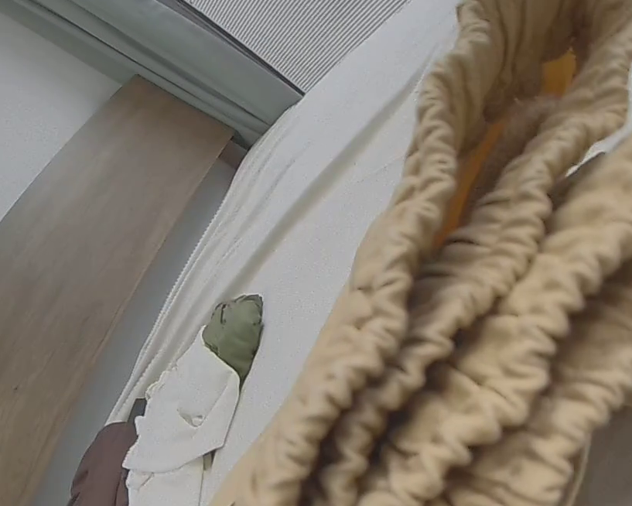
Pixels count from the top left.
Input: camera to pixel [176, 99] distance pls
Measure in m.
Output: Close to 1.254 metres.
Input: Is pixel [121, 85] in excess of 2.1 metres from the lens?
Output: no
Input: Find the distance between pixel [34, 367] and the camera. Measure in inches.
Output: About 30.8 inches from the camera.
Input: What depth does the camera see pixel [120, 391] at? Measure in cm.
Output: Its depth is about 88.0 centimetres.
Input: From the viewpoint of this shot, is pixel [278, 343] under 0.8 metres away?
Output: yes
